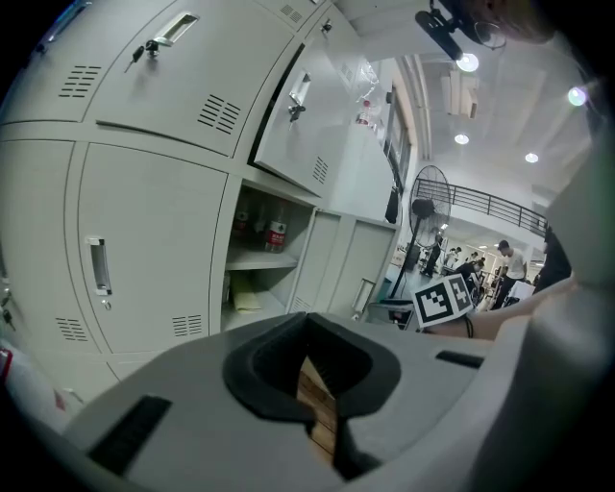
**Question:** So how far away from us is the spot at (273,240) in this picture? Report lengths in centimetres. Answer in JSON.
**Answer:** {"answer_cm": 55.9}

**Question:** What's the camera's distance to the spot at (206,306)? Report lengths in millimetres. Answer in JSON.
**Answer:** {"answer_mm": 284}

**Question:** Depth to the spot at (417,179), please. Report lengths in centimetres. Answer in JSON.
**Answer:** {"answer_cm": 463.2}

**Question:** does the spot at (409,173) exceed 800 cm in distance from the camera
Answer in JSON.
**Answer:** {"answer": false}

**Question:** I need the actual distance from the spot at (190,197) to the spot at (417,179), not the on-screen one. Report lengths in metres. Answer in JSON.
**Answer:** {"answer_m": 6.858}

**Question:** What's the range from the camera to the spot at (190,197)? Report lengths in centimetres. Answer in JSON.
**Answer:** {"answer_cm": 21.2}

